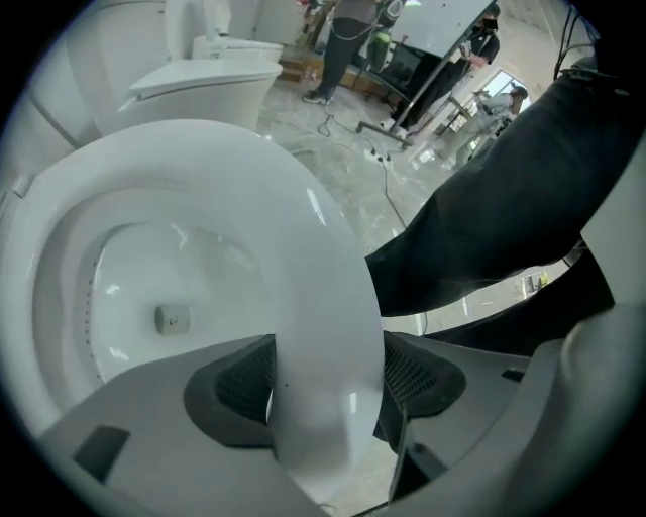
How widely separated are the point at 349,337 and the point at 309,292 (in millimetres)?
29

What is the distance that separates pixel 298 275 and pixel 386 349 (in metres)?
0.060

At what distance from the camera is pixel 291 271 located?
7.4 centimetres

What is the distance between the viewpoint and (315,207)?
0.076m

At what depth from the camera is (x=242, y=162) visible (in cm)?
7.2

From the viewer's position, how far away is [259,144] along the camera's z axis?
0.238 feet

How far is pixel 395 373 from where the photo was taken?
63mm

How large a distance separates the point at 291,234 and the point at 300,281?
2.3 cm

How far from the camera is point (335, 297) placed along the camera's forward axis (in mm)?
72

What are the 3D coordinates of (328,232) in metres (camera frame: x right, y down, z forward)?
(-0.001, -0.013, 0.077)

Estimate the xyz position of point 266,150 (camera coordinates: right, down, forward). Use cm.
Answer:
(-3.6, -6.1, 7.4)

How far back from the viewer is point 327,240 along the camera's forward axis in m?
0.076

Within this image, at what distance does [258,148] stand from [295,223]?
5.1 centimetres

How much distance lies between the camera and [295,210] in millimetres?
75

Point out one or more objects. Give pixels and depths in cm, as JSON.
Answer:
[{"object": "seat", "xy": [302, 223], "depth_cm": 7.5}]
